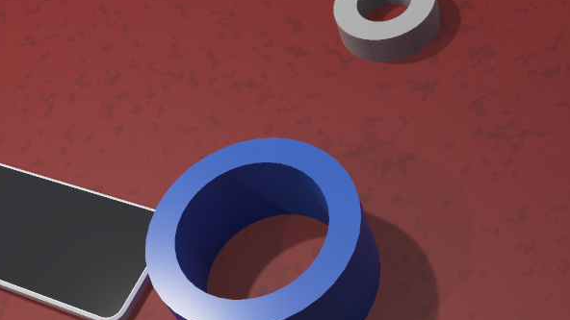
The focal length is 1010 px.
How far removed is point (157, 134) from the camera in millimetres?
595

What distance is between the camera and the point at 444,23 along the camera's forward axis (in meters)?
0.59

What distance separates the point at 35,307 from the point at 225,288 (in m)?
0.11

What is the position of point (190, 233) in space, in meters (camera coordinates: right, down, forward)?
(-0.047, 0.036, 0.504)

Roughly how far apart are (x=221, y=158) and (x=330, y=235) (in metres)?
0.08

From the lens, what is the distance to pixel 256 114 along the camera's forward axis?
1.915 feet

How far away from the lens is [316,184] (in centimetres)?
48.5

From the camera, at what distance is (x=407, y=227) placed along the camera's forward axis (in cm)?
51.3

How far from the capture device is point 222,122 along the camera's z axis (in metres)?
0.59

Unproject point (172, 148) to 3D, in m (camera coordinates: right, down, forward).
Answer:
(-0.065, -0.007, 0.585)

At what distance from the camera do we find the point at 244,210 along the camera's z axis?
52.9 cm

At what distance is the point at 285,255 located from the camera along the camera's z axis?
52.2cm

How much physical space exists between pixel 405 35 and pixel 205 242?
16.3cm

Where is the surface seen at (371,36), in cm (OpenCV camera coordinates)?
(4.8, -6.9, 56.9)

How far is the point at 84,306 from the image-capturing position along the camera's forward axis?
52.6 centimetres
